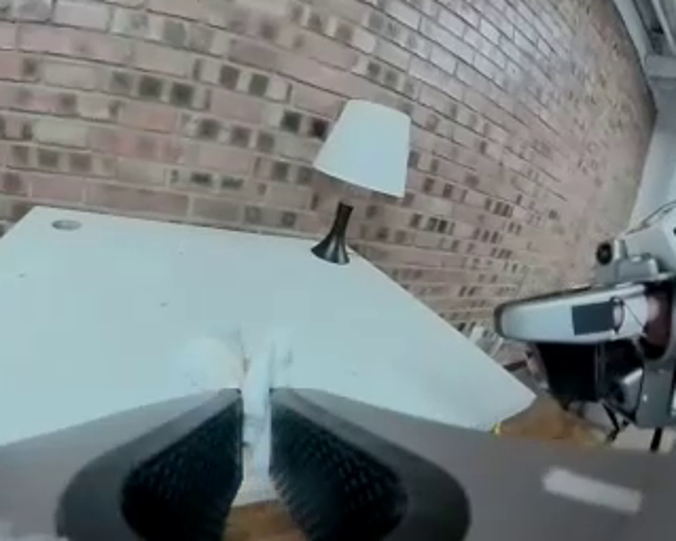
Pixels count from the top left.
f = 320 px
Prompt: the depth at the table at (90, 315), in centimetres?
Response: 30.5 centimetres.

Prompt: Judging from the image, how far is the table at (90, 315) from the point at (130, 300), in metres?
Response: 0.063 metres.

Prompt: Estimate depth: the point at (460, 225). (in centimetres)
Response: 119.6 centimetres.

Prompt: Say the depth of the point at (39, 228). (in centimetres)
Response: 40.8 centimetres.

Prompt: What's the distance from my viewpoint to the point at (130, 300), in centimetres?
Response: 36.4 centimetres.

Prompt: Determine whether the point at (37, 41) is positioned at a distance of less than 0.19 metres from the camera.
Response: No.

